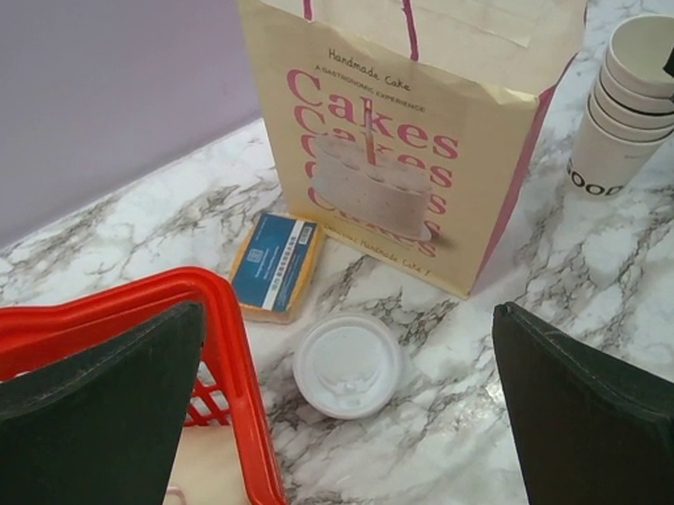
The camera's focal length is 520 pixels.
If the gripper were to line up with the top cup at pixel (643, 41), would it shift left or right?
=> right
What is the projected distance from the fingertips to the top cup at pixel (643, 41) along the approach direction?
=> 352 millimeters
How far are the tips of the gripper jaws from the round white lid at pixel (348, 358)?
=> 310 millimeters
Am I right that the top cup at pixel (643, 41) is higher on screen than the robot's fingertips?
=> yes
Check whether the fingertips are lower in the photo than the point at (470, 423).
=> no
